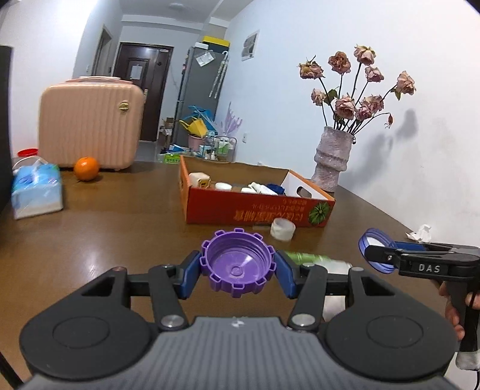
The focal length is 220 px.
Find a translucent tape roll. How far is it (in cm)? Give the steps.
Pixel: (282, 229)
Endpoints: (271, 226), (294, 233)
Size in pixels = √((294 − 271)² + (233 − 226)²) = 24 px
Real size ≈ 4.4 cm
Depth = focal length × real size ÷ size in pixels = 220 × 4.4 ÷ 24 = 40.3 cm
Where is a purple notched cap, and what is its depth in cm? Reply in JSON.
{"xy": [238, 262], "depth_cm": 14.4}
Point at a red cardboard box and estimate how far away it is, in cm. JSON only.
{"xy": [255, 211], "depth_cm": 41.3}
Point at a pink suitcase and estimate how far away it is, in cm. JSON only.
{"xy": [88, 126], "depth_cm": 44.7}
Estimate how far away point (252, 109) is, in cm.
195.8
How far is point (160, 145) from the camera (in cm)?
410.7
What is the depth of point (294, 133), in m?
1.365
